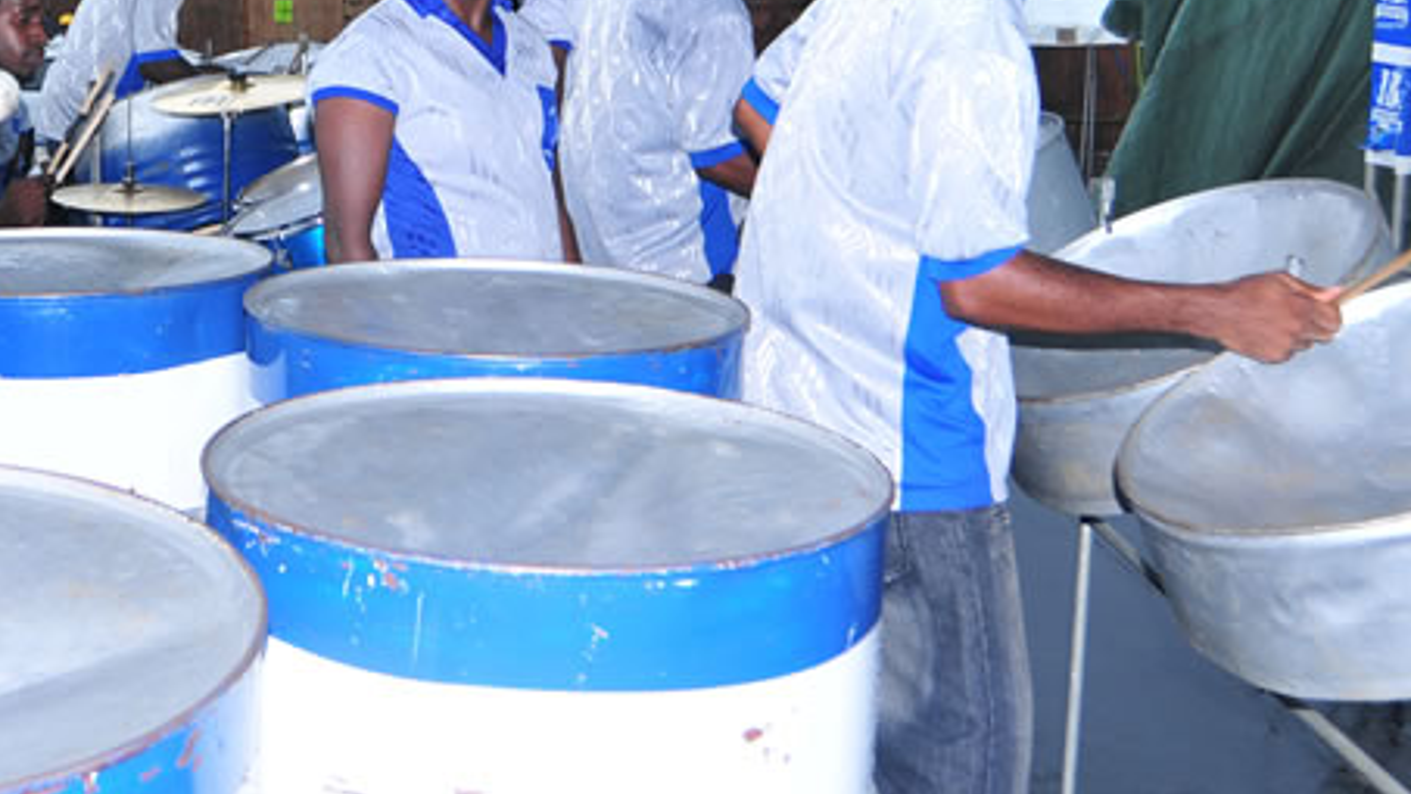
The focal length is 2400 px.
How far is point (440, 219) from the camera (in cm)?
337.2
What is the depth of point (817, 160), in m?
2.655
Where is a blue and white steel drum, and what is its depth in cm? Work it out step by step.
Location: (490, 328)
Edges: (253, 322), (745, 328)
Size in the image = √((745 − 253)² + (328 − 322)²) = 492 px
True size ≈ 54.8 cm
Distance = focal length × true size / size in the image = 2400 × 54.8 / 492 = 267.3 cm
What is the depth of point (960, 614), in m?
2.611
